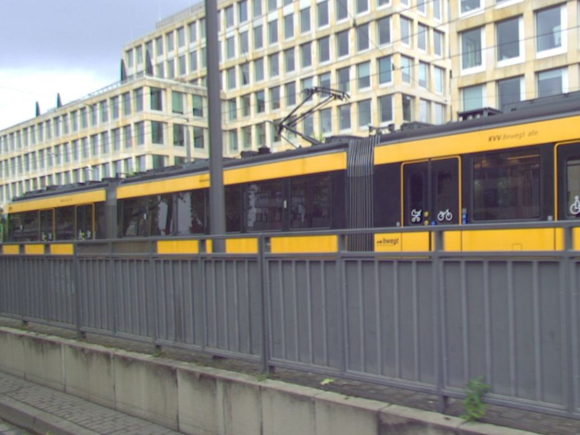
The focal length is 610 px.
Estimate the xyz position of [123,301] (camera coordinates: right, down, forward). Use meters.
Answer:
(-1.41, 0.71, 5.48)

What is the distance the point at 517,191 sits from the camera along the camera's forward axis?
13290 mm

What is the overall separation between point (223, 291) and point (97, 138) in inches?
3135

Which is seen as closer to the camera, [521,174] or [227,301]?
[227,301]

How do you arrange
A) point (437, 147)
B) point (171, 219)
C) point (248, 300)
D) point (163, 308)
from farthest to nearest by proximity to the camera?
point (171, 219), point (437, 147), point (163, 308), point (248, 300)

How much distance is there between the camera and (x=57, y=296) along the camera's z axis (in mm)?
6670

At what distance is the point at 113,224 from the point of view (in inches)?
911

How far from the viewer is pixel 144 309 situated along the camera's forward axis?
17.3ft

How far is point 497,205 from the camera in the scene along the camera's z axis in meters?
14.0

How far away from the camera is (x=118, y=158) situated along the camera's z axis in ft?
249

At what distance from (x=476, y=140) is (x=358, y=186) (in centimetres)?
330

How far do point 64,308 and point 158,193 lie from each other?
1440 cm

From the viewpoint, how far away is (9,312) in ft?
24.7

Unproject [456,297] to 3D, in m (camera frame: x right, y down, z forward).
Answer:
(0.84, 0.39, 2.98)

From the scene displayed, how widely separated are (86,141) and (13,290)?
78257 mm

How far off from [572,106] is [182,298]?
8.49 meters

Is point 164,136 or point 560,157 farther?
point 164,136

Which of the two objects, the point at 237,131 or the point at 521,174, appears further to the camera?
the point at 237,131

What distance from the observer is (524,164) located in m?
13.3

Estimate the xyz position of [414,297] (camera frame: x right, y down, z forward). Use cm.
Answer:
(66, 41, 316)

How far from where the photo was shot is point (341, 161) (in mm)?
14433

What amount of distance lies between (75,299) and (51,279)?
0.67m

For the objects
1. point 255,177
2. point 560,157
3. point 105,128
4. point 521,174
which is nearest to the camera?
point 560,157
